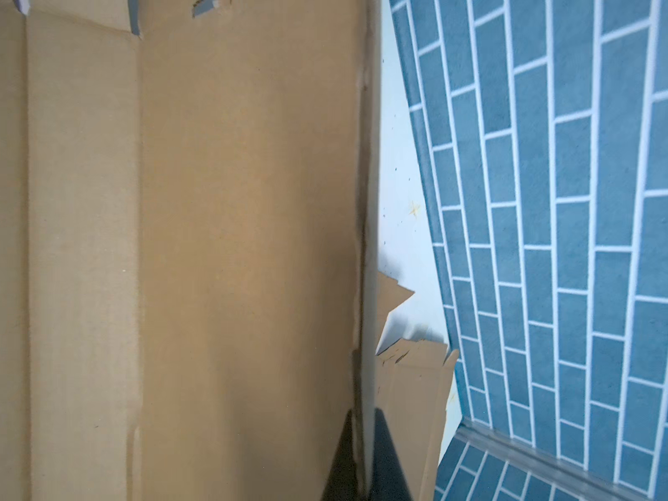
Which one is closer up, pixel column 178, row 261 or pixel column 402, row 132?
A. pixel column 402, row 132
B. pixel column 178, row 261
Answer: B
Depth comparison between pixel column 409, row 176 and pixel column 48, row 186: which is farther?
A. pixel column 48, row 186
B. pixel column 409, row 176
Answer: B
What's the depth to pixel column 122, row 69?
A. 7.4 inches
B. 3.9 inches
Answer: A
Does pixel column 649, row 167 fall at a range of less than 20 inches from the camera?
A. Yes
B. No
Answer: A
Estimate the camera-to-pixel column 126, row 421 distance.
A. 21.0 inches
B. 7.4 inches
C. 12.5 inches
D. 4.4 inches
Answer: B
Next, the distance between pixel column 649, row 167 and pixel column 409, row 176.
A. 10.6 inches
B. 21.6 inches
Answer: A
